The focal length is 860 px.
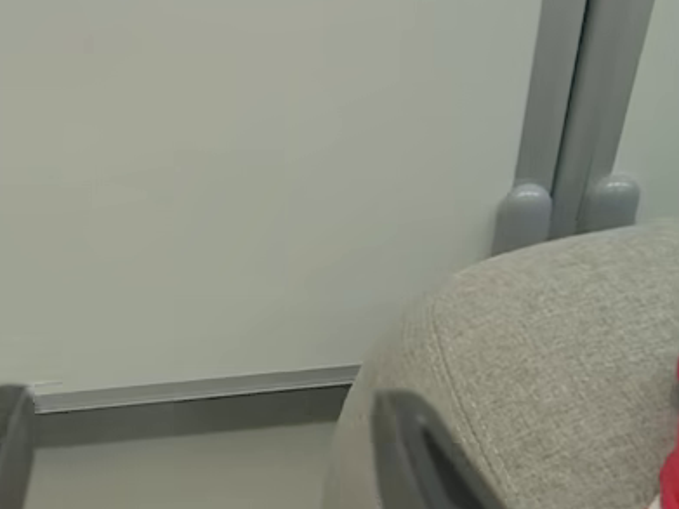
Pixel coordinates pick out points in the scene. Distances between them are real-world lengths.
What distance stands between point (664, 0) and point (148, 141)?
0.359 meters

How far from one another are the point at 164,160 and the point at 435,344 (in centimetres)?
31.0

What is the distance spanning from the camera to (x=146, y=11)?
21.89 inches

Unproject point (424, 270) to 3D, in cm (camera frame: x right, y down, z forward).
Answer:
(6.5, 1.4, 70.5)

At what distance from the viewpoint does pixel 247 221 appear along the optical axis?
2.131 feet

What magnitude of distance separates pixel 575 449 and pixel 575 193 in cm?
42.8

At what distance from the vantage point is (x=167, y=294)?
2.185 ft

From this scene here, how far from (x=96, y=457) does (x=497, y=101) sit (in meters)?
0.444

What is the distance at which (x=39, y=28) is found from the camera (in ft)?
1.786

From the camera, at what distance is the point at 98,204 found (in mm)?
614

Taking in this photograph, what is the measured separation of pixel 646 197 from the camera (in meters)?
0.714

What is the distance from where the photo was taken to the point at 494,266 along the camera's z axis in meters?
0.409

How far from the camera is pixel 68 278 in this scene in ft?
2.100

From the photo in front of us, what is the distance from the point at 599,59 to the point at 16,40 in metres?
0.400

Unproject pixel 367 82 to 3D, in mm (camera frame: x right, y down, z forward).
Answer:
(17, -117, 616)

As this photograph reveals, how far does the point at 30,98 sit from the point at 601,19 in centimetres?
39.1

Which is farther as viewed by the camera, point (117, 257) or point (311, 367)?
point (311, 367)

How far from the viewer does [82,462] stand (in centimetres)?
72.5

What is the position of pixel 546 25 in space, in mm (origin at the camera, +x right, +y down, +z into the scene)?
(135, -152, 627)
